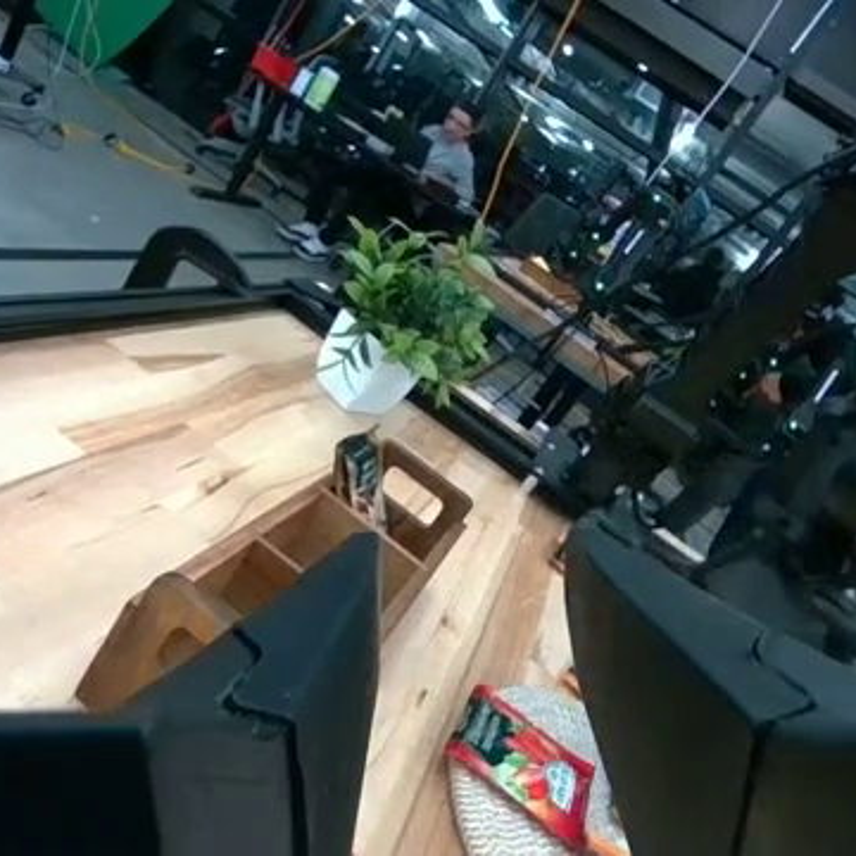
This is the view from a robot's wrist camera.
Query: To push the wooden tray at pixel (238, 574) aside, should the gripper travel along the left or right part of the frame?
Result: left
Query: Within the frame, could more equal-width items be lined up side by side to the right of the wooden tray at pixel (238, 574) than to its left?
Result: yes
